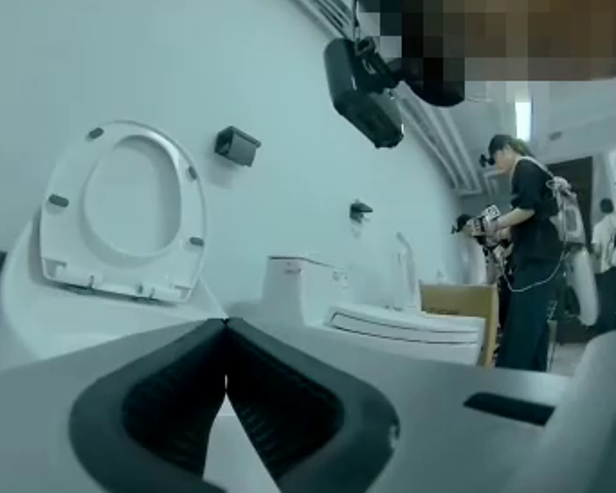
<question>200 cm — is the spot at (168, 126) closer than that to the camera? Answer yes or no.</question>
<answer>yes</answer>
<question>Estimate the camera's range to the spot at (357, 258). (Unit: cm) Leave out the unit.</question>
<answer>200.4</answer>
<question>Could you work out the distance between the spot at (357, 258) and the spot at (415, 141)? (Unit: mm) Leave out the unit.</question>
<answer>2225</answer>
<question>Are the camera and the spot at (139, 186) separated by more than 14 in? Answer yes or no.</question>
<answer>yes</answer>
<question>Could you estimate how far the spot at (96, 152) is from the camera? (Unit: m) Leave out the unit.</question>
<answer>0.427</answer>
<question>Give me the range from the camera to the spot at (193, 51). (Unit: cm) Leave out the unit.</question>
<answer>93.7</answer>
